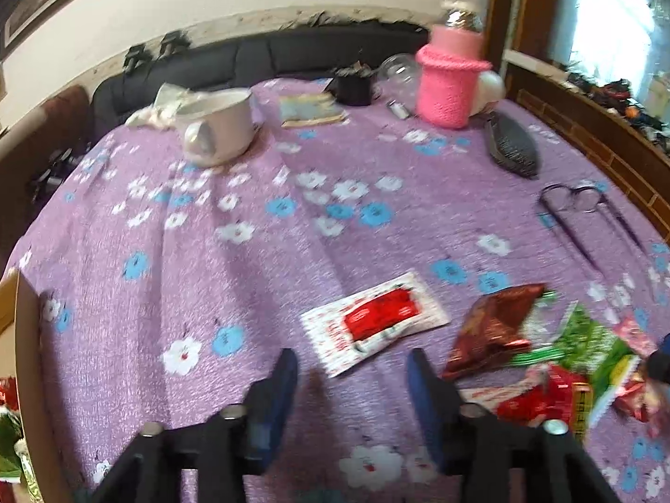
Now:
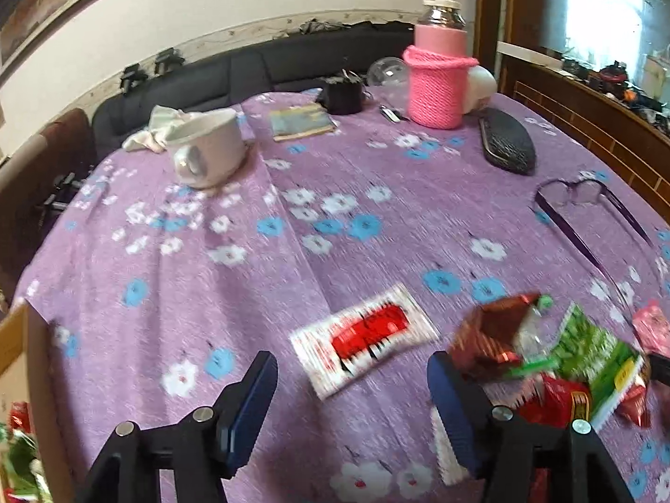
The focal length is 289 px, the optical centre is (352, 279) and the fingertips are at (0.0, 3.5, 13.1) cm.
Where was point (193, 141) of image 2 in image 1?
[206, 117]
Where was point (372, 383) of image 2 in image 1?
[384, 364]
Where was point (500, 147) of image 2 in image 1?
[507, 150]
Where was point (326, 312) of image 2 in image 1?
[338, 293]
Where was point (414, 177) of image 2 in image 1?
[424, 171]
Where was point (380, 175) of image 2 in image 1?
[390, 166]
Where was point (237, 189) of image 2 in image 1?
[245, 170]
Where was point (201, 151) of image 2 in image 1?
[211, 128]
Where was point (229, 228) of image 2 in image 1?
[237, 206]
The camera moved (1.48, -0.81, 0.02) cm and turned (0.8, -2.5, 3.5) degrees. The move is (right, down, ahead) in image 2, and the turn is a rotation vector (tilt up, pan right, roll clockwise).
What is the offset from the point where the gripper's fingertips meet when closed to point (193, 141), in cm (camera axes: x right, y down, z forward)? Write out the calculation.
In image 1: (206, 117)
Lens distortion: large, but it mostly cancels out here
Corrected for the turn = (206, 117) rotated by (-0.8, 2.5, -3.5) degrees = (213, 134)
Disparity in x = 213 − 193 = 20 px
Pixels from centre = 213 − 352 = -139 px
Depth = (focal length × move right − pixels from centre × move ahead) / disparity = (289 × 1.48 − (-139) × 0.02) / 20 = (427.72 − (-2.78)) / 20 = 430.5 / 20 = 21.5 cm
Right of the camera ≈ -14.7 cm
Down from the camera ≈ -12.7 cm
Offset = (right, down, depth) − fingertips = (-14.7, -12.7, 21.5) − (0.0, 3.5, 13.1) = (-14.7, -16.2, 8.4) cm
Between the fingers? no
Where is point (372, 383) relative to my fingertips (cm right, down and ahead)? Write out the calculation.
In image 1: (384, 364)
Lens distortion: small
Corrected for the turn = (384, 364) rotated by (-0.8, 2.5, -3.5) degrees = (402, 366)
Disparity in x = 402 − 372 = 30 px
Pixels from centre = 402 − 352 = 50 px
Depth = (focal length × move right − pixels from centre × move ahead) / disparity = (289 × 1.48 − 50 × 0.02) / 30 = (427.72 − 1) / 30 = 426.72 / 30 = 14.2 cm
Right of the camera ≈ 1.0 cm
Down from the camera ≈ 5.4 cm
Offset = (right, down, depth) − fingertips = (1.0, 5.4, 14.2) − (0.0, 3.5, 13.1) = (1.0, 1.9, 1.1) cm
Between the fingers? no
